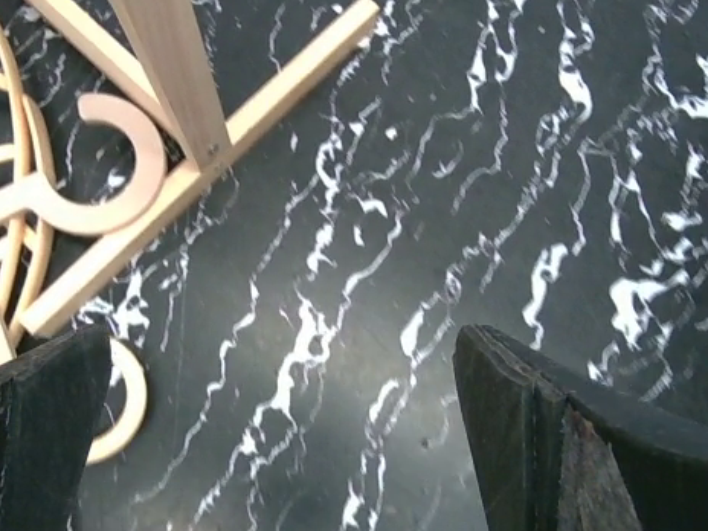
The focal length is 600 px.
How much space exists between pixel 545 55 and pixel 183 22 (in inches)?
10.16

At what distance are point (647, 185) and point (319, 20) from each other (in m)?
0.228

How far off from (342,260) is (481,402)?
0.224 meters

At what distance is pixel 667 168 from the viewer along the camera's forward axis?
381 mm

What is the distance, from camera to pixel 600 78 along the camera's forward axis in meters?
0.390

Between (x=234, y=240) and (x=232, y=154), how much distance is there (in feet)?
0.163

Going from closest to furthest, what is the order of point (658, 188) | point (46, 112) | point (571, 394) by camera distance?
point (571, 394), point (46, 112), point (658, 188)

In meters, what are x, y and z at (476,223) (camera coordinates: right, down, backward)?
(0.072, -0.025, -0.362)

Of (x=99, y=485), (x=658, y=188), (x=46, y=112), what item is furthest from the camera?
(x=658, y=188)

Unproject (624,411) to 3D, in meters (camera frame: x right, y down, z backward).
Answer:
(0.040, 0.021, -0.091)

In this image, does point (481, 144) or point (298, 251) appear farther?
point (481, 144)

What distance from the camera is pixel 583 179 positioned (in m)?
0.374

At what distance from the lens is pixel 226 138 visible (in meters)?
0.320

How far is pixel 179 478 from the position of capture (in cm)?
31.6

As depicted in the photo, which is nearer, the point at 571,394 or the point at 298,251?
the point at 571,394

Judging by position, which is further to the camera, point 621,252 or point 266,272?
point 621,252

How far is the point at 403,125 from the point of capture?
0.371 metres

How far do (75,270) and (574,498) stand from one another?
0.288 m

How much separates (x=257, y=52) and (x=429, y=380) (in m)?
0.225

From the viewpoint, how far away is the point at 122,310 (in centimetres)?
33.2

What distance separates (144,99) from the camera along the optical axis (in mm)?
319

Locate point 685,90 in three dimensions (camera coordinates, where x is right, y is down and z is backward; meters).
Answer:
(0.211, -0.111, -0.393)

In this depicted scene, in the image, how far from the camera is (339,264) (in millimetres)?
349
